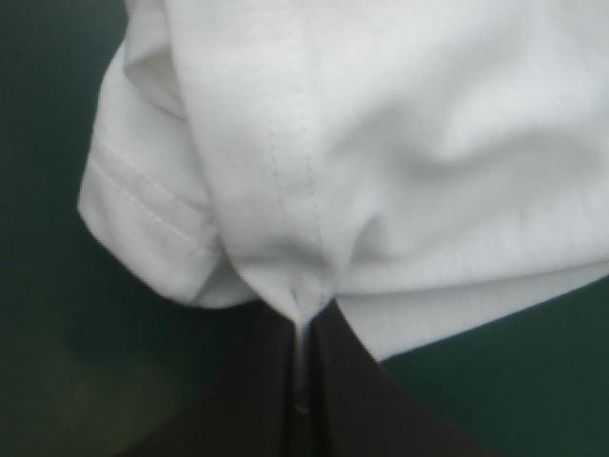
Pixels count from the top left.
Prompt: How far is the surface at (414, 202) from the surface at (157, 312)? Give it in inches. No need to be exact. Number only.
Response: 3

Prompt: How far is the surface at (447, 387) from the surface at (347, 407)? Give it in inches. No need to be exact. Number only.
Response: 3

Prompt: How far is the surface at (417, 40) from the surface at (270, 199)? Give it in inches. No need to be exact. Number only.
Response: 2

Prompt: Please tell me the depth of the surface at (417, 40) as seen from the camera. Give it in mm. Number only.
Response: 120

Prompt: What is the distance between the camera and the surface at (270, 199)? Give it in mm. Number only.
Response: 95

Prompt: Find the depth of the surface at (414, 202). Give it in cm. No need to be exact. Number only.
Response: 13

